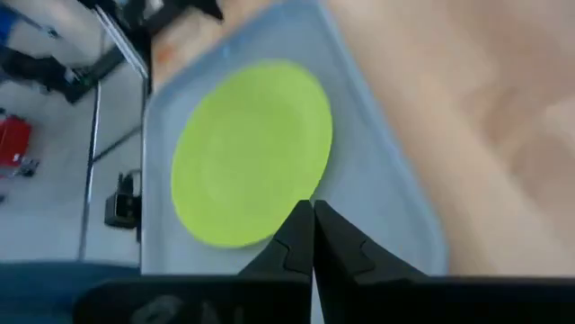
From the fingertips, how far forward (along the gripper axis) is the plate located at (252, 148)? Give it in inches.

10.1

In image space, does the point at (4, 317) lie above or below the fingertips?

below

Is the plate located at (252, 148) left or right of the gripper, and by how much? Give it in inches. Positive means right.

-2.1

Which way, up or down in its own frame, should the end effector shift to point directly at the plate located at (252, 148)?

down

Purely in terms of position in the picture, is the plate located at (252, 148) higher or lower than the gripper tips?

higher

